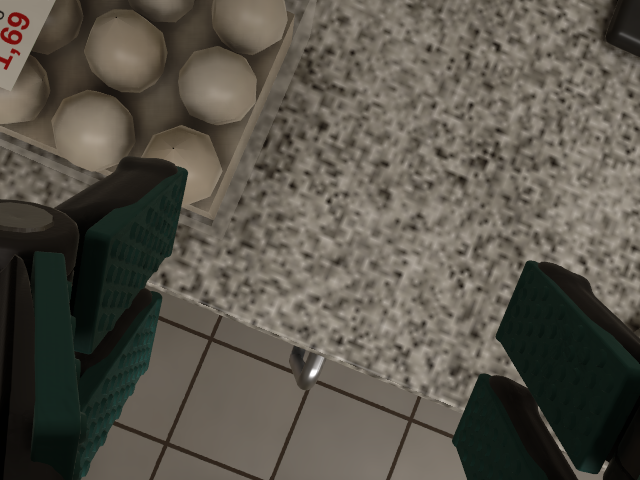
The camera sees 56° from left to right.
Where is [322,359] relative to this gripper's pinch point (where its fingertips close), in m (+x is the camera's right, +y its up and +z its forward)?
(-0.001, -0.056, 0.263)

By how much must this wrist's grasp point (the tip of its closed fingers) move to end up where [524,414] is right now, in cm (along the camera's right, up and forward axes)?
(4.1, -1.6, 0.2)

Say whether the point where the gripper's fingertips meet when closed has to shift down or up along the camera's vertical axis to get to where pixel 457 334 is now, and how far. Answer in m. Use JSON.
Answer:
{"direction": "down", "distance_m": 0.031}

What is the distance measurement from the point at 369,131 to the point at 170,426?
2.932ft

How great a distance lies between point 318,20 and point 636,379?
0.293m

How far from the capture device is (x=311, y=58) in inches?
13.37

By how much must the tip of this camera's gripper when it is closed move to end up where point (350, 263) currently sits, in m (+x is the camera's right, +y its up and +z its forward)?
(0.014, 0.009, 0.205)

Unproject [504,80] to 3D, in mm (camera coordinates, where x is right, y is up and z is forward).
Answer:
(107, 92, 349)

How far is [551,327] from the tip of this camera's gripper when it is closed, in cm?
4.4

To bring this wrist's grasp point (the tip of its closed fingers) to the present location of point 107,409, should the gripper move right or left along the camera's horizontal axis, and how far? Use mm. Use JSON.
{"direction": "left", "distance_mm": 42}

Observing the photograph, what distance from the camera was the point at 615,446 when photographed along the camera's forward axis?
0.102 m

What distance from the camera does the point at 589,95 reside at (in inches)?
13.92

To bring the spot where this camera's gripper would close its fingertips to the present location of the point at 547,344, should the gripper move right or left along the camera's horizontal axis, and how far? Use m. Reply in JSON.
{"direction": "right", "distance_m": 0.042}

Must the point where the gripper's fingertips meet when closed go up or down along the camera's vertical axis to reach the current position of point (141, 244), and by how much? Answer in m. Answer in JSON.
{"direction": "up", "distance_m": 0.021}

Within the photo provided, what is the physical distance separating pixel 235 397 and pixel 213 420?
5.6cm

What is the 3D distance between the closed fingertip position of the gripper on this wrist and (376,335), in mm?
207

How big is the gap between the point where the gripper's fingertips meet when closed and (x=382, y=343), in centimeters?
20.8

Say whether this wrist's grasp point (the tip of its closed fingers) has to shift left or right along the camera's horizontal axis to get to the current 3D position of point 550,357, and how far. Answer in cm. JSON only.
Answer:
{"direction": "right", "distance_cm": 4.1}

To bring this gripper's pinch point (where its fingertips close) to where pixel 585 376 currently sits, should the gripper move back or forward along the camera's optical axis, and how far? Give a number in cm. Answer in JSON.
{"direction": "back", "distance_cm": 2.6}

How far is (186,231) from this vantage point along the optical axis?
32.5cm
